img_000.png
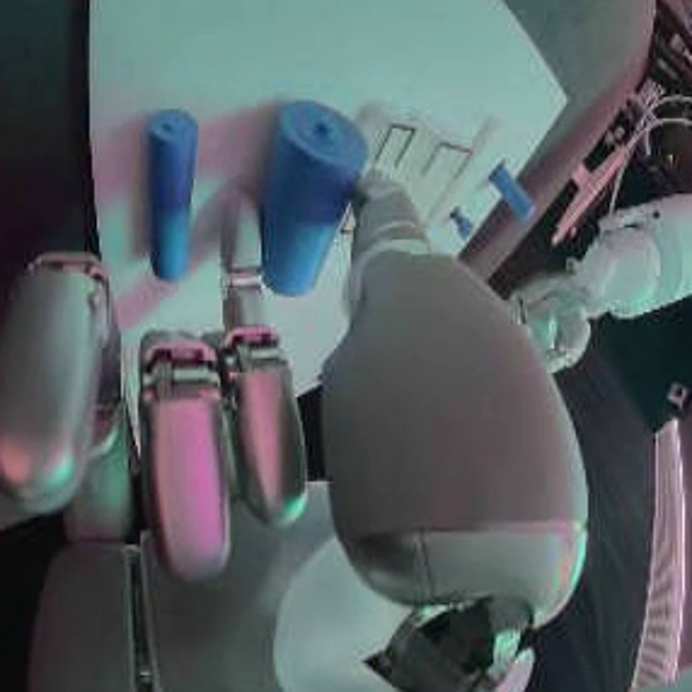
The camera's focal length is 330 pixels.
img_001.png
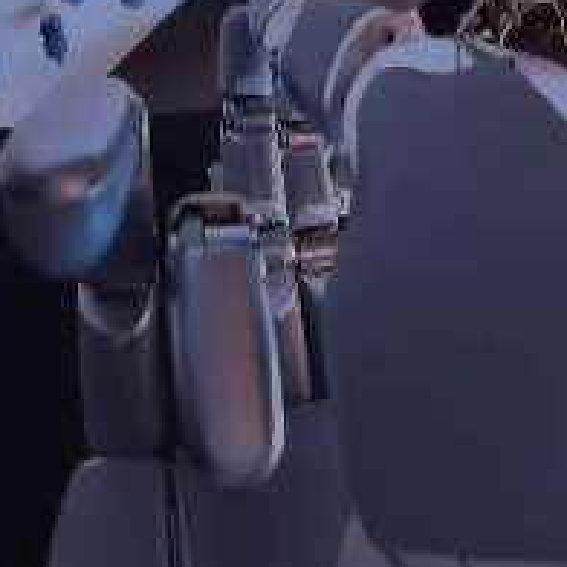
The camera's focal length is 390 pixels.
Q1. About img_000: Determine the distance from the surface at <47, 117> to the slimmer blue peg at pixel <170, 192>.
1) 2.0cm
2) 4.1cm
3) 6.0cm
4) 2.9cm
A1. 2

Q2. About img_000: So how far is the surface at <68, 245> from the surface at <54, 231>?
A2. 0.8cm

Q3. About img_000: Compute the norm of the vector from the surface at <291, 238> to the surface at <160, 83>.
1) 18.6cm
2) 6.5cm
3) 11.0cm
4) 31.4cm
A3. 2

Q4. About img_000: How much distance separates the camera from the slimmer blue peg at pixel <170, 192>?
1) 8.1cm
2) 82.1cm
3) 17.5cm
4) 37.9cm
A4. 1

